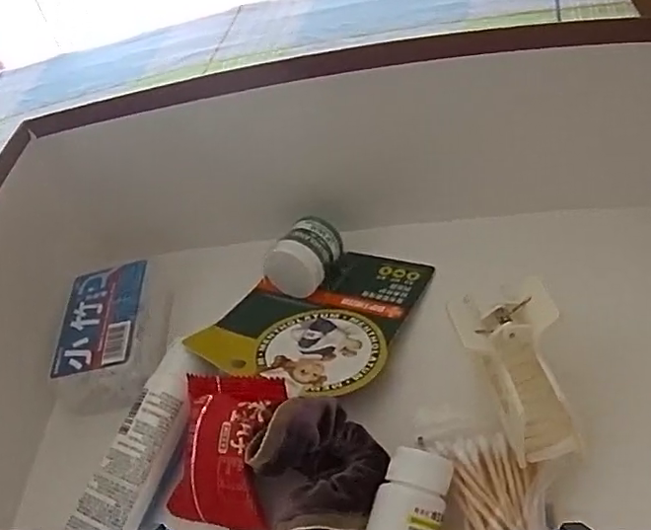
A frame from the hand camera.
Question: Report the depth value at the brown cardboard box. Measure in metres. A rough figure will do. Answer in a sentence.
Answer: There isn't a brown cardboard box in this view.

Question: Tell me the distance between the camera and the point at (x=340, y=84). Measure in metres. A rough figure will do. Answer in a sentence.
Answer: I'd say 0.36 m.

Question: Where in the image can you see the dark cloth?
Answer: (x=324, y=459)

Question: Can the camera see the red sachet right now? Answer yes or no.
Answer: Yes

